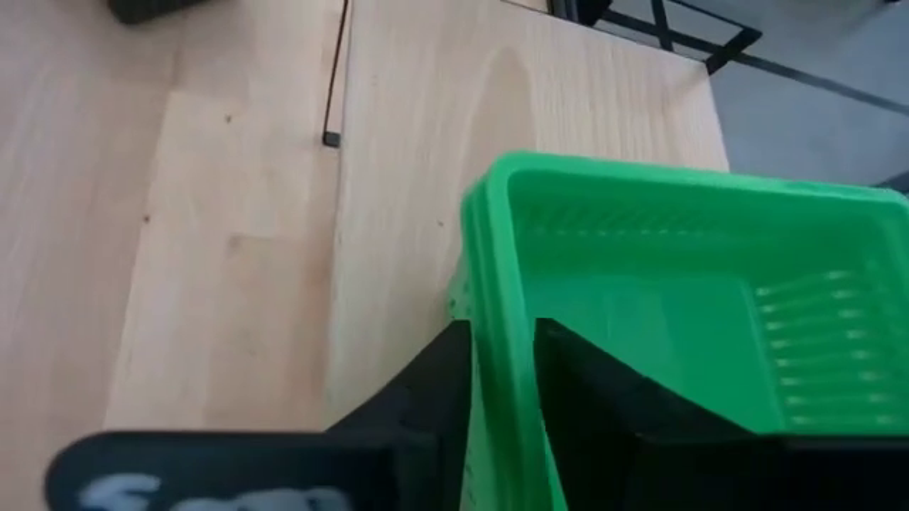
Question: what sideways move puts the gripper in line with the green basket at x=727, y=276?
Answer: 9.6cm right

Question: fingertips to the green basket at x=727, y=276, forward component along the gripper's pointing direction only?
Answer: approximately 7.0cm

